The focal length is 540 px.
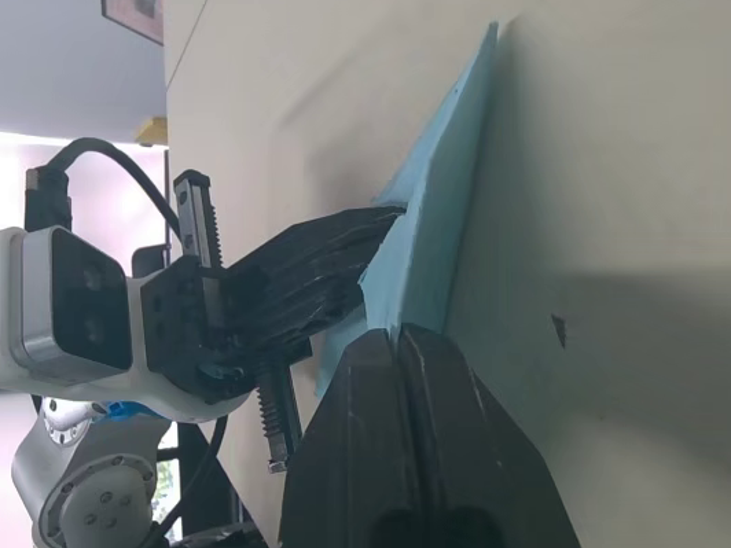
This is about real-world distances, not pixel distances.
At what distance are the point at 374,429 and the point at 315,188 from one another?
7.34 inches

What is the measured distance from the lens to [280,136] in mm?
272

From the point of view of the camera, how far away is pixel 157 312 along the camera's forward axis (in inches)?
7.24

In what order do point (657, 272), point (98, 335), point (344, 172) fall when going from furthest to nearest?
point (344, 172) → point (98, 335) → point (657, 272)

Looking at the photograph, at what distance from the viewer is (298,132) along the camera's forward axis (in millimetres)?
253

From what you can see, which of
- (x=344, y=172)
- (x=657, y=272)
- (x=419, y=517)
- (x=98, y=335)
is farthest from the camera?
(x=344, y=172)

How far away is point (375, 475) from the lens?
61mm

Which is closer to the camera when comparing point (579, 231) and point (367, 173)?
point (579, 231)

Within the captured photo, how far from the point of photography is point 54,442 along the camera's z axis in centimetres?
26.3

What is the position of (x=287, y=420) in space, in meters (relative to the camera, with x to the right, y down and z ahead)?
(-0.027, 0.051, 0.185)

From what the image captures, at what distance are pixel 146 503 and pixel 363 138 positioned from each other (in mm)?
235

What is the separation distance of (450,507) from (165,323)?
5.74 inches

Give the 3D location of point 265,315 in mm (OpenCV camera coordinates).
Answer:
(-33, 14, 177)

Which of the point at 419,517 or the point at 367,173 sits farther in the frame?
the point at 367,173

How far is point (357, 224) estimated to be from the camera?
0.153 m

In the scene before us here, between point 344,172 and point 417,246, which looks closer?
point 417,246

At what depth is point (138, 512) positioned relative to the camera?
289mm

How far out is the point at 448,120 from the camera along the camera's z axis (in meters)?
0.119

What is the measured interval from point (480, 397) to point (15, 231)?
145 millimetres

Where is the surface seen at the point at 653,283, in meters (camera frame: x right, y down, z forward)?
(0.052, 0.002, 0.098)

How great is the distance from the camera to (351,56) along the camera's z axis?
0.209 meters

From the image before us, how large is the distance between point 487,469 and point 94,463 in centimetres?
26.2

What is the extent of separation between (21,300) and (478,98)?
13.1 centimetres
